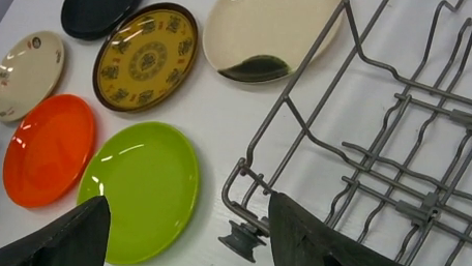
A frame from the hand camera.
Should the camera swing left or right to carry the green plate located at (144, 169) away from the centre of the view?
right
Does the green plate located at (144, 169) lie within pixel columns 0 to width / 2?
yes
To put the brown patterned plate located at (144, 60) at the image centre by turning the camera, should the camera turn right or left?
left
